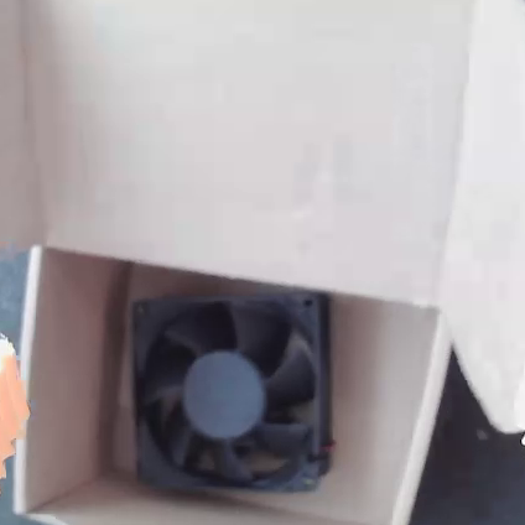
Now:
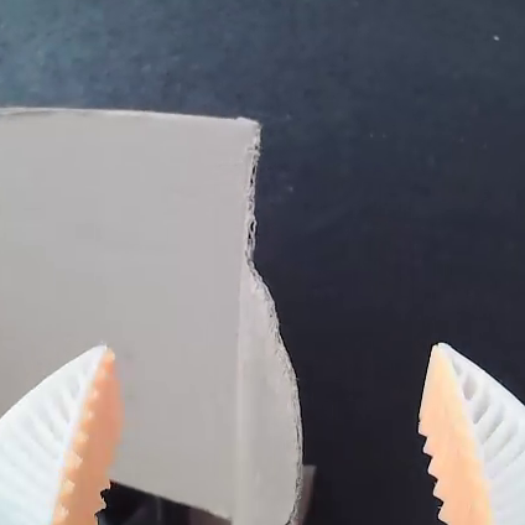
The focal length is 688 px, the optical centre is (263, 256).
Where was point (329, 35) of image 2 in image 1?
out of view
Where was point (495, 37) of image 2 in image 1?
out of view
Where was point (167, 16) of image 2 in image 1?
out of view
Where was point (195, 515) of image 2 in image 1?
[339, 356]
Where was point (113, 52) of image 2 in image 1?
out of view
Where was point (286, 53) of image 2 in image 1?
out of view
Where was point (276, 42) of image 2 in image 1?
out of view
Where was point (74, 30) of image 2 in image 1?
out of view
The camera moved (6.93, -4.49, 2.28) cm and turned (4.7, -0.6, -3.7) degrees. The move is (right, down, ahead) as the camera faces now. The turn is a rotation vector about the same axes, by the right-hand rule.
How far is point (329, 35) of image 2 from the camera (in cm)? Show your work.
Match in image 1: out of view, so can't triangulate
Depth by eye ~ 31.1 cm
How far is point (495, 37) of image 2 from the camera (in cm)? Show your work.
Match in image 1: out of view, so can't triangulate
Depth by eye ~ 28.9 cm
